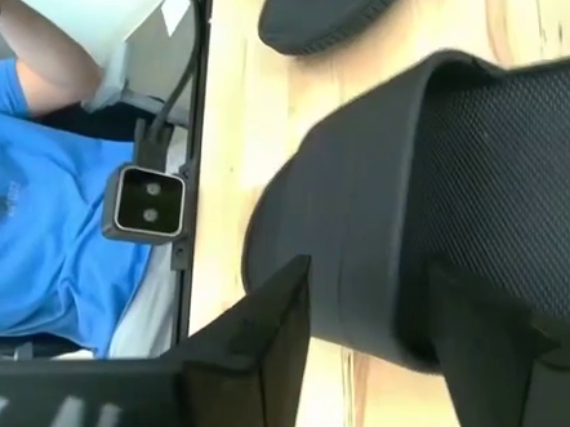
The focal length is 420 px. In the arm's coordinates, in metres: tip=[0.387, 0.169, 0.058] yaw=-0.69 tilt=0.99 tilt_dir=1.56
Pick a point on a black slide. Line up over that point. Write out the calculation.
Black slide: at (326, 0)
Spot straight below the gripper: (374, 272)
Error right in the image ≈ -0.047 m
Error up in the image ≈ 0.144 m
Image right, in the arm's axes = (cos(yaw), sin(yaw)) = (cos(-0.69), sin(-0.69)) = (0.771, -0.637)
Image up, in the arm's axes = (-sin(yaw), cos(yaw)) = (0.637, 0.771)
Move = error right × image right + error up × image up = -0.047 × (0.771, -0.637) + 0.144 × (0.637, 0.771) = (0.055, 0.141) m
Goal = tip + move = (0.387, 0.169) + (0.055, 0.141) = (0.442, 0.310) m
Distance to move = √(0.055² + 0.141²) = 0.151 m
Already lined up (within 0.02 m)? 0.151 ≥ 0.02, so no
